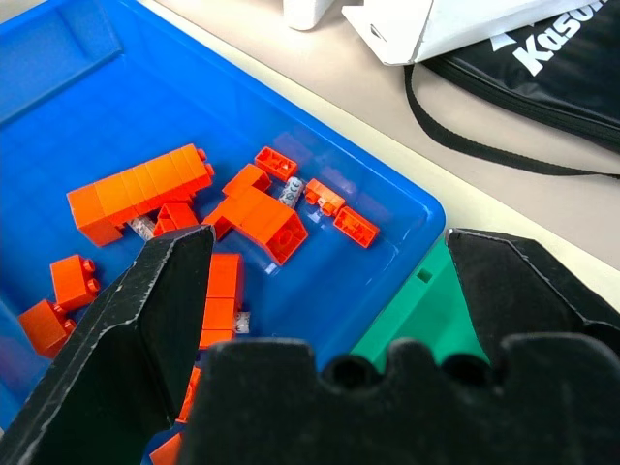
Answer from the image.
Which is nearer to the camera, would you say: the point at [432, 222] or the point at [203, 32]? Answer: point at [432, 222]
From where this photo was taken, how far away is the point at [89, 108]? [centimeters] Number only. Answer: 31.6
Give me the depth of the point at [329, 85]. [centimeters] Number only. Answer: 34.0
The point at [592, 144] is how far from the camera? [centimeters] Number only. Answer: 30.8
